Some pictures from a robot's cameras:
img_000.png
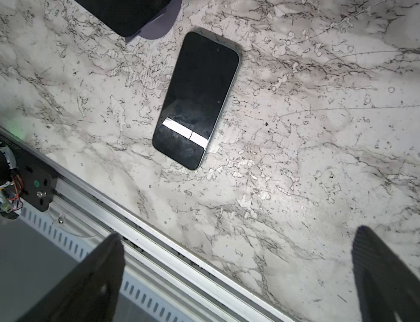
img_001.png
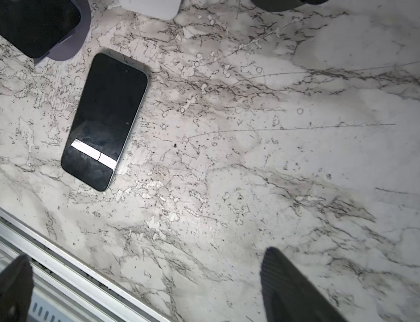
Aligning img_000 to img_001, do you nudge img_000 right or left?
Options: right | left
left
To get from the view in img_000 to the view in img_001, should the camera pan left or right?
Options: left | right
right
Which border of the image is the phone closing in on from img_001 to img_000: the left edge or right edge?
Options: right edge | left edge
right edge
